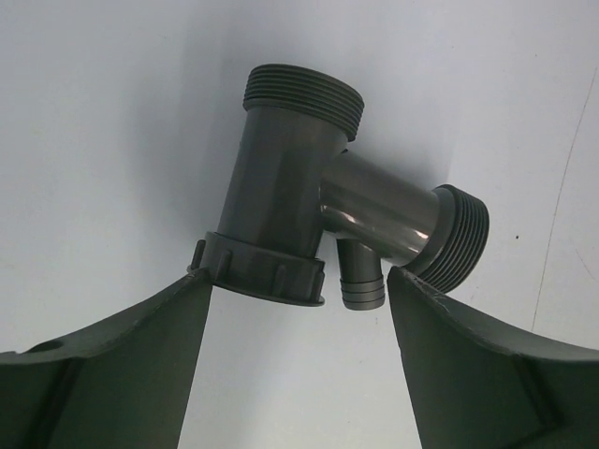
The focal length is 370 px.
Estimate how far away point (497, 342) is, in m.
0.077
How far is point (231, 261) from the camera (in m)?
0.142
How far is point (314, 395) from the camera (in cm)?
21.7
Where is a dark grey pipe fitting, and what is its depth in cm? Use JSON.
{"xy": [298, 186], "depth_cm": 14.8}
